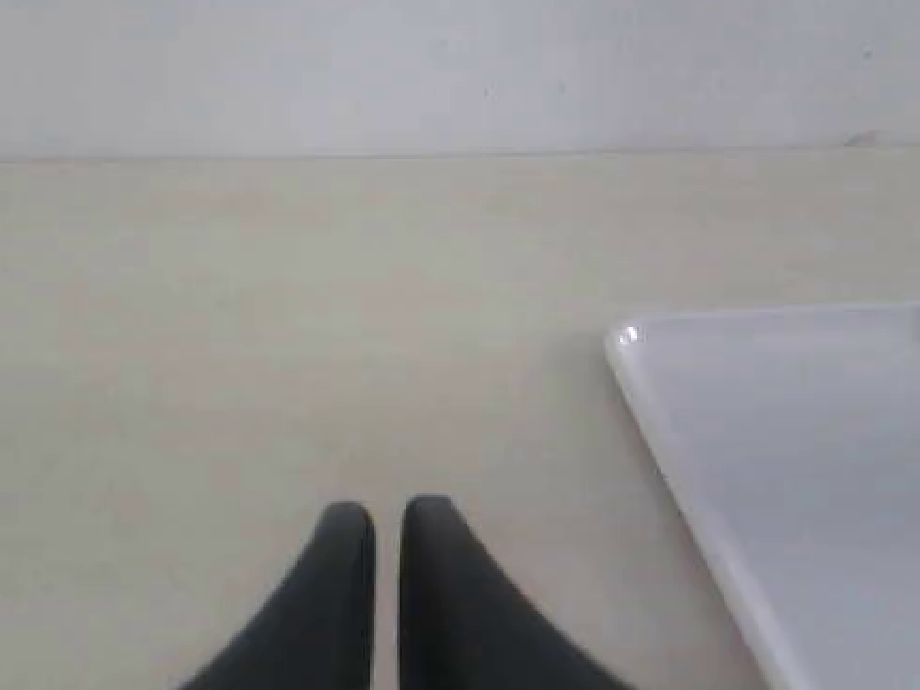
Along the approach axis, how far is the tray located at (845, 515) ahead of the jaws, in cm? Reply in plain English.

In the pointing direction, the distance still to close between the jaws and the tray located at (845, 515) is 22 cm.

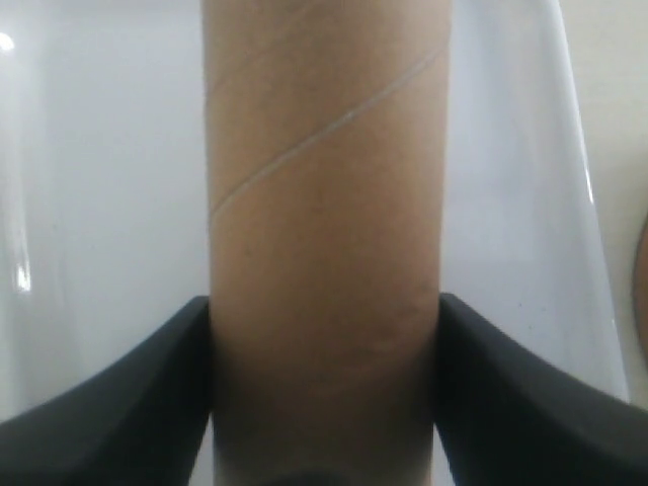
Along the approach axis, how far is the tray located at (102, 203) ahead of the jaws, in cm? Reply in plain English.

In the pointing direction, the distance still to close between the jaws and the tray located at (102, 203) is 5 cm.

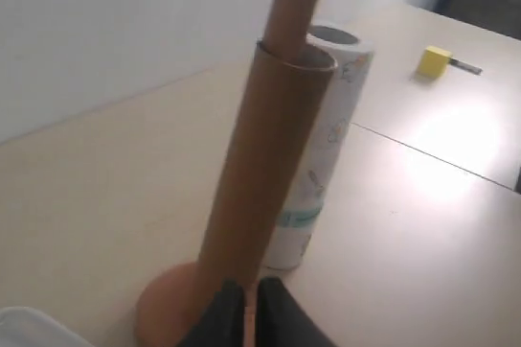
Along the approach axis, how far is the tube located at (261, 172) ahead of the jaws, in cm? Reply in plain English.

In the pointing direction, the distance still to close between the jaws and the tube located at (261, 172) is 19 cm.

